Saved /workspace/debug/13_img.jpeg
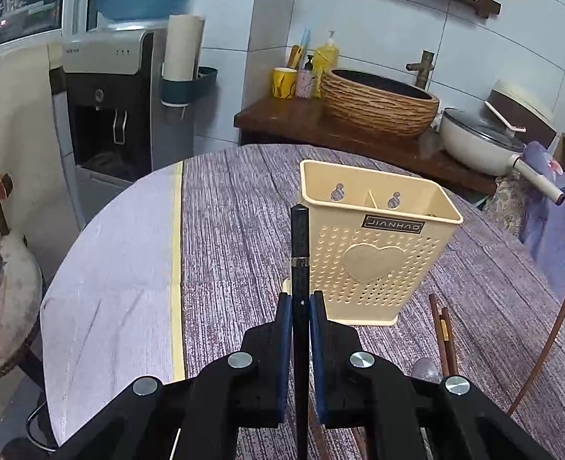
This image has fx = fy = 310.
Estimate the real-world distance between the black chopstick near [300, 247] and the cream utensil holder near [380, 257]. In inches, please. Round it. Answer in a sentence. distance from the black chopstick near [300, 247] to the cream utensil holder near [380, 257] is roughly 6in
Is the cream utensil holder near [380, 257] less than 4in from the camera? No.
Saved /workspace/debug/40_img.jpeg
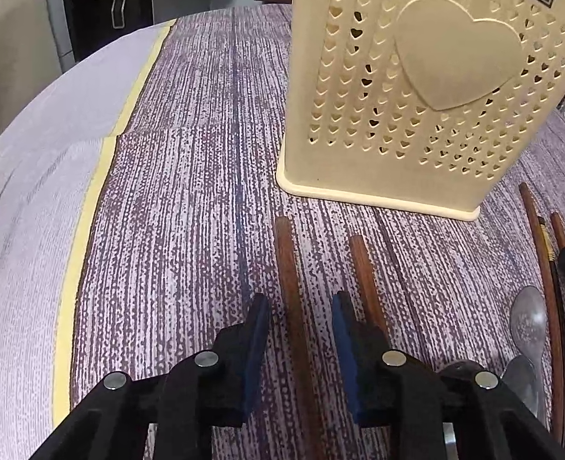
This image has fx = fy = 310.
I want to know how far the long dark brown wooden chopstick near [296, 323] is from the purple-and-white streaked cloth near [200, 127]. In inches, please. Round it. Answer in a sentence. The 3D distance between the long dark brown wooden chopstick near [296, 323] and the purple-and-white streaked cloth near [200, 127] comes to 6in.
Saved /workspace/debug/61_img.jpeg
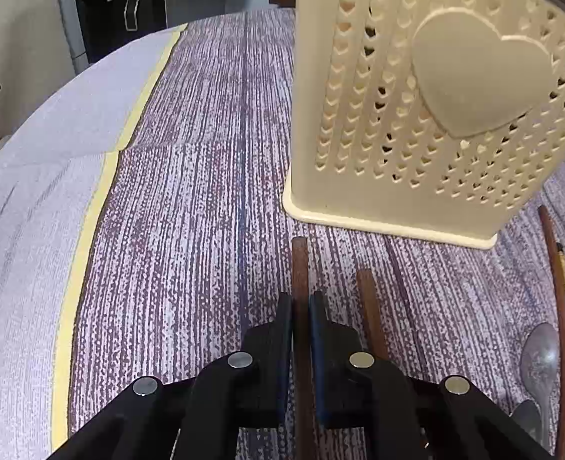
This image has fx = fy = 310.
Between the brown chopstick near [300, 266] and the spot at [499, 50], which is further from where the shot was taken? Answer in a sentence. As for the spot at [499, 50] and the brown chopstick near [300, 266], the farther away is the brown chopstick near [300, 266].
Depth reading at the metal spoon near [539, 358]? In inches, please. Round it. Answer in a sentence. The metal spoon near [539, 358] lies at roughly 4in from the camera.
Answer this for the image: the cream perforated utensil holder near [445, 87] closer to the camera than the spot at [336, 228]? Yes.
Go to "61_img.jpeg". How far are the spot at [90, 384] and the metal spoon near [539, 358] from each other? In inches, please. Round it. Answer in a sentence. The vector from the spot at [90, 384] to the metal spoon near [539, 358] has a length of 8in.
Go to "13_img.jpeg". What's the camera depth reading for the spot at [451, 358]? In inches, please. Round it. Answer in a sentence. The picture puts the spot at [451, 358] at a depth of 11in.
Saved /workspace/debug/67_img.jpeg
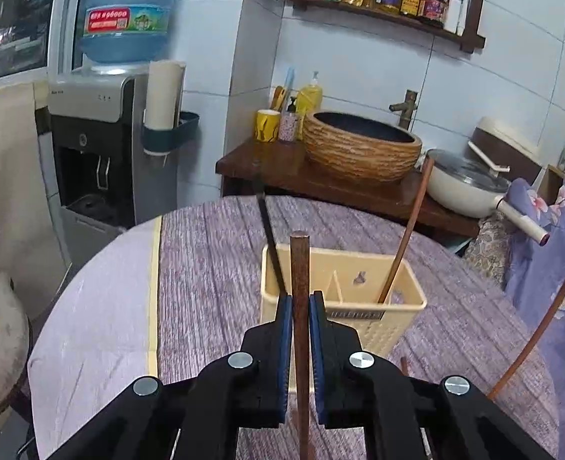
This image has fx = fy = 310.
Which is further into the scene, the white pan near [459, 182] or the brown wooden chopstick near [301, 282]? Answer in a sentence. Seen from the camera, of the white pan near [459, 182] and the brown wooden chopstick near [301, 282] the further one is the white pan.
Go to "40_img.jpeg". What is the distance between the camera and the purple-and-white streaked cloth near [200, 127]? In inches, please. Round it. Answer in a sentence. The purple-and-white streaked cloth near [200, 127] is at a depth of 8in.
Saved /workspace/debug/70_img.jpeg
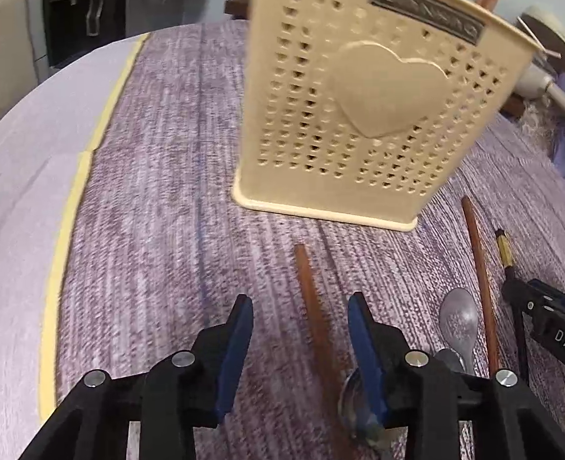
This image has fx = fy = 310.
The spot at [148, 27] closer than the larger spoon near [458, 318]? No.
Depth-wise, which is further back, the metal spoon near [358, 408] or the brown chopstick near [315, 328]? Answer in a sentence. Depth comparison of the metal spoon near [358, 408] and the brown chopstick near [315, 328]: the farther is the brown chopstick.
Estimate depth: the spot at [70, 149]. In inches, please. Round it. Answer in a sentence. Seen from the camera, the spot at [70, 149] lies at a depth of 8in.
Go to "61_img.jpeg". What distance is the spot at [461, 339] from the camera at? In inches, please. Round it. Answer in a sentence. The camera's distance to the spot at [461, 339] comes out to 5in.
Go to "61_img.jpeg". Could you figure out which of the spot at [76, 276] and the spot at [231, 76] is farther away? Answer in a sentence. From the camera's viewpoint, the farther of the spot at [76, 276] and the spot at [231, 76] is the spot at [231, 76].
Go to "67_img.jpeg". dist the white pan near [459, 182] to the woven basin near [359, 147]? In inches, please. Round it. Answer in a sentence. The segment joining the white pan near [459, 182] and the woven basin near [359, 147] has a length of 11in.
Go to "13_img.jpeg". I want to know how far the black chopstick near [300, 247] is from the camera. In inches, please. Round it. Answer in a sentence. The black chopstick near [300, 247] sits 4in from the camera.
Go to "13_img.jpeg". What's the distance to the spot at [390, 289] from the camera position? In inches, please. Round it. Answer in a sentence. In camera coordinates, the spot at [390, 289] has a depth of 11in.
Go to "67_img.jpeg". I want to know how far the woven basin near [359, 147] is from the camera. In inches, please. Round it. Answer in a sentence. The woven basin near [359, 147] sits 30in from the camera.
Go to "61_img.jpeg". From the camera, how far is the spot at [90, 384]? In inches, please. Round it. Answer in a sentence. In camera coordinates, the spot at [90, 384] has a depth of 4in.
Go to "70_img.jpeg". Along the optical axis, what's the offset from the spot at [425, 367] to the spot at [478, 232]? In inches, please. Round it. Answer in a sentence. The depth offset of the spot at [478, 232] relative to the spot at [425, 367] is 6in.
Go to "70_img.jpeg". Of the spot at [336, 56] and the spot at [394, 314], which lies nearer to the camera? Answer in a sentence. Of the spot at [336, 56] and the spot at [394, 314], the lower depth value goes to the spot at [336, 56].
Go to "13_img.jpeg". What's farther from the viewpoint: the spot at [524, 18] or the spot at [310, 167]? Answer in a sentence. Checking the spot at [524, 18] against the spot at [310, 167], the farther from the camera turns out to be the spot at [524, 18].
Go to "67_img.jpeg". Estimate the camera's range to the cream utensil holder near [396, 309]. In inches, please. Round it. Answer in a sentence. The cream utensil holder near [396, 309] is at a depth of 9in.
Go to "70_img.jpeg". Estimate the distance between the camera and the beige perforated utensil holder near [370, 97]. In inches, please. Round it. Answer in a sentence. The depth of the beige perforated utensil holder near [370, 97] is 5in.
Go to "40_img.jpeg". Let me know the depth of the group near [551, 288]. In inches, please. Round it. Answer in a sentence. The distance between the lens and the group near [551, 288] is 5in.
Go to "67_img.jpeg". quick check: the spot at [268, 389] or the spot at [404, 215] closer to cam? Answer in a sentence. The spot at [268, 389] and the spot at [404, 215] differ in depth, and the closer of them is the spot at [268, 389].
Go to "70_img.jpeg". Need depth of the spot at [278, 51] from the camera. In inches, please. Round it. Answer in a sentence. The camera sees the spot at [278, 51] at a depth of 5in.
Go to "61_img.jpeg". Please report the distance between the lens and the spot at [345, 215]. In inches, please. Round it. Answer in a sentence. From the lens, the spot at [345, 215] is about 6in away.
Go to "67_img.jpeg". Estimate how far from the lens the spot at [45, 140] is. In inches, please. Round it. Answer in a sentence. The spot at [45, 140] is at a depth of 27in.
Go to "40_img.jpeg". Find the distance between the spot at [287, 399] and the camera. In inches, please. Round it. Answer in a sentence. The spot at [287, 399] is at a depth of 4in.
